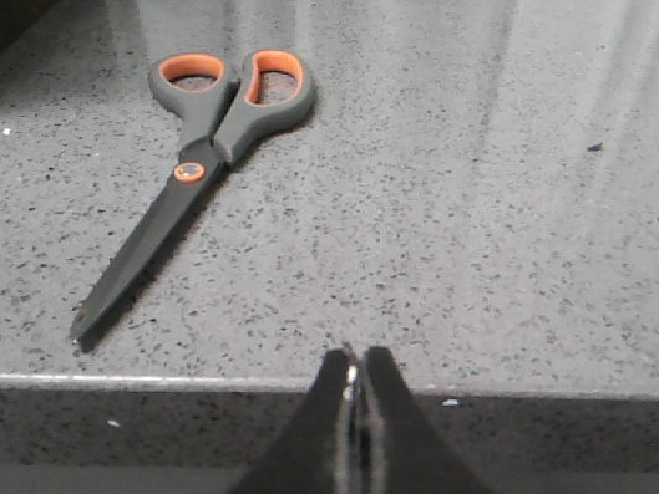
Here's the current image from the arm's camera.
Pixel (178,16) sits 38.1 cm from the camera.
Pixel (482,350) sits 17.7 cm from the camera.
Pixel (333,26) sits 38.1 cm from the camera.
